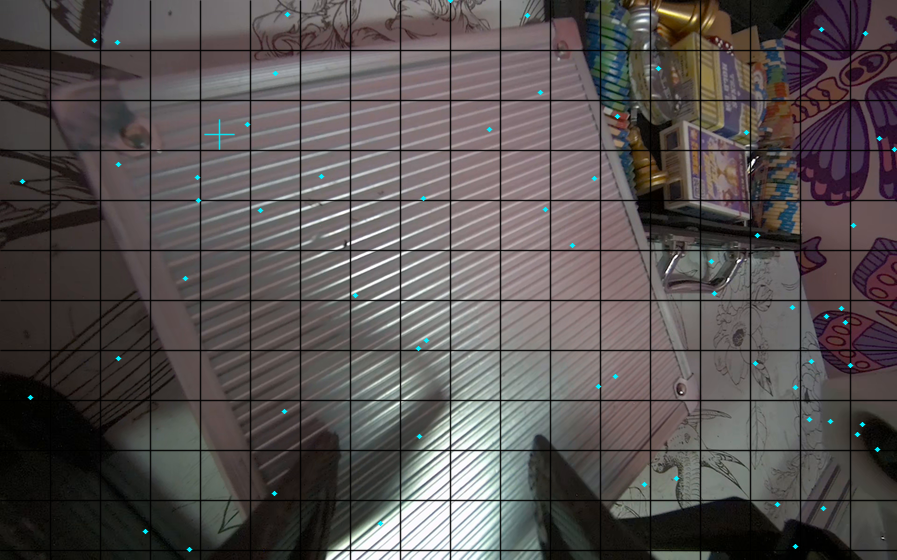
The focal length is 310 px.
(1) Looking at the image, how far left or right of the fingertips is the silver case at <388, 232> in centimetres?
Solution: 1.7 cm to the left
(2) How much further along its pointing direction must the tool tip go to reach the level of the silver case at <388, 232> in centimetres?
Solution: 4.5 cm
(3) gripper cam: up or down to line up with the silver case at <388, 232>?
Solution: up
